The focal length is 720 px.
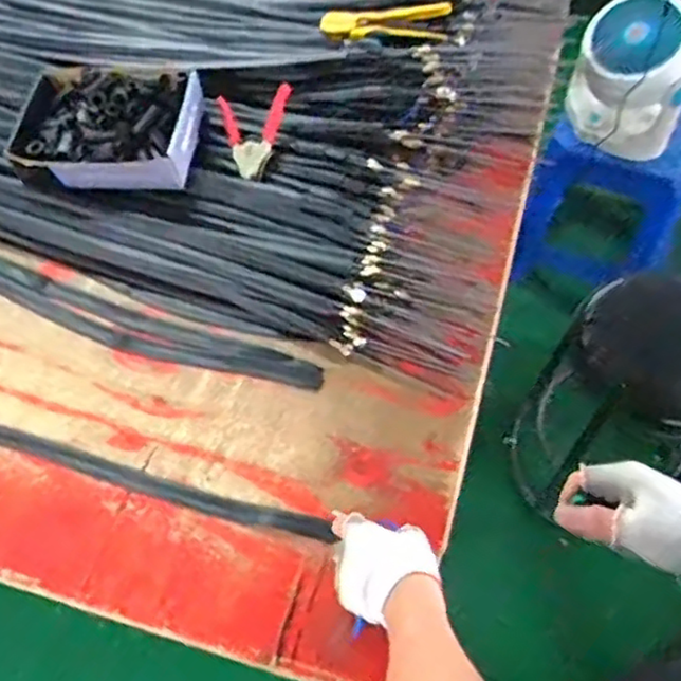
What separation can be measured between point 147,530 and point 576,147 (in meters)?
1.131

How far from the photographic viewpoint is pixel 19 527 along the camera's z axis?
0.874 m

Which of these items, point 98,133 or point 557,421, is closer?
point 98,133

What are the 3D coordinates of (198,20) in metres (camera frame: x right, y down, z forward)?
(-0.248, -0.557, 1.257)

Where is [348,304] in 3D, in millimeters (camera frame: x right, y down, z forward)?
(10, -48, 946)

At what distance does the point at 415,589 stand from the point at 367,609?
0.076 metres

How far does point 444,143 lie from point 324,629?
0.693m

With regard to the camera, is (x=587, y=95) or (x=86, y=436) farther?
(x=587, y=95)

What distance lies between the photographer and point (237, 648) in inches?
31.18

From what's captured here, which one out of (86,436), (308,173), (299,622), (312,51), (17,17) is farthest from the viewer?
(17,17)

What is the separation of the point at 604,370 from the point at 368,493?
0.707m

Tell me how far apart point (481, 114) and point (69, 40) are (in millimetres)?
735

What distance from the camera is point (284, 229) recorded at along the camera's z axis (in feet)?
3.312

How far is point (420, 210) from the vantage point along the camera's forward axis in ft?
3.366

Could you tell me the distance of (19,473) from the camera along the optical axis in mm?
910

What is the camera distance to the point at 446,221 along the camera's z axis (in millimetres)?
1014

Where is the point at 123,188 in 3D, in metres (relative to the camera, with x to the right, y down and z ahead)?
(-0.314, -0.219, 1.044)

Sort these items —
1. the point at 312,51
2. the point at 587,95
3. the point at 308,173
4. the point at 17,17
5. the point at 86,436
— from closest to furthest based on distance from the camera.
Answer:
the point at 86,436 → the point at 308,173 → the point at 312,51 → the point at 17,17 → the point at 587,95

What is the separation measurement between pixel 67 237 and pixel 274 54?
17.71 inches

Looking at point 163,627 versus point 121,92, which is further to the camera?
point 121,92

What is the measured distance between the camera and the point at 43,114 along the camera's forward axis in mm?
1072

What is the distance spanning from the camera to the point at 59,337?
1.004 meters

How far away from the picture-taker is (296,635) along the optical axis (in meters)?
0.798
